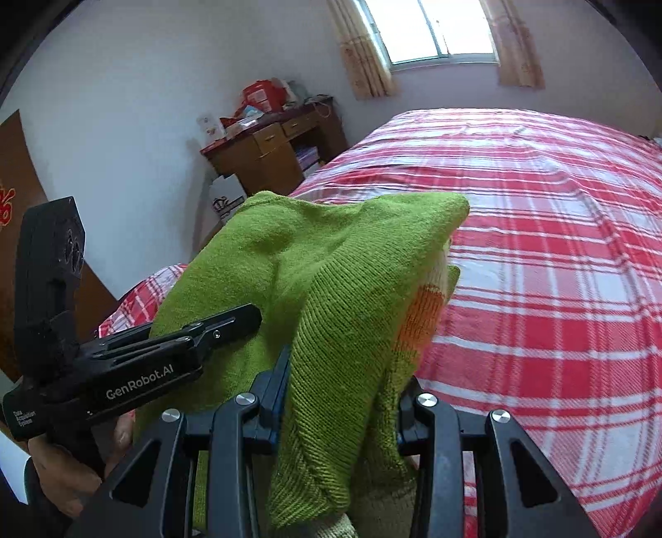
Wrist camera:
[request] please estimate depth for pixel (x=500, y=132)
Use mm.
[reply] Somewhere near 535 mm.
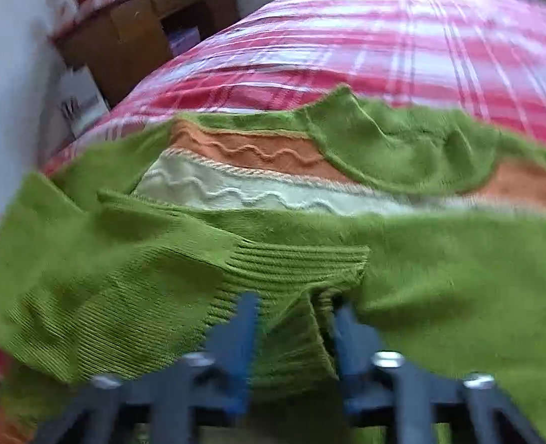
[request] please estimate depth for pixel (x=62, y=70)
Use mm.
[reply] Somewhere near 1337 mm.
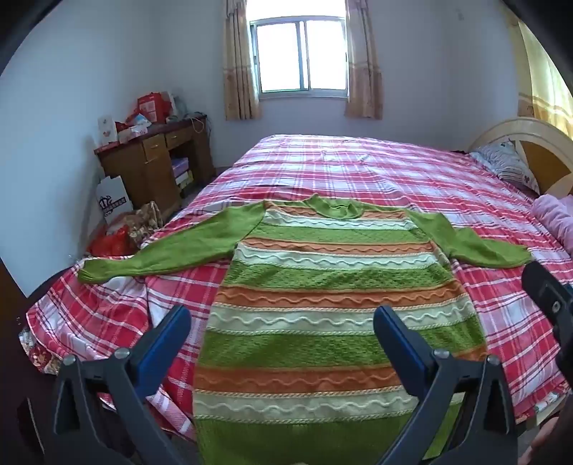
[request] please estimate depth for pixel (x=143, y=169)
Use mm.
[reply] Somewhere near 1355 mm.
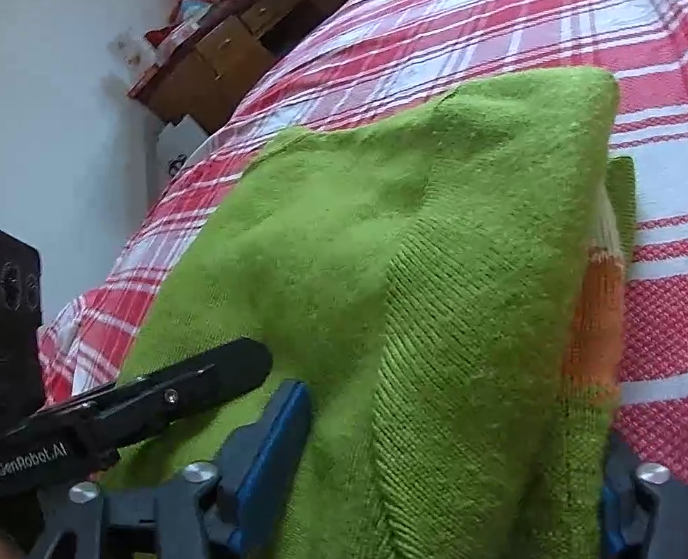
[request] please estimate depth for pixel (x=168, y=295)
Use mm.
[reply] Somewhere near 196 mm.
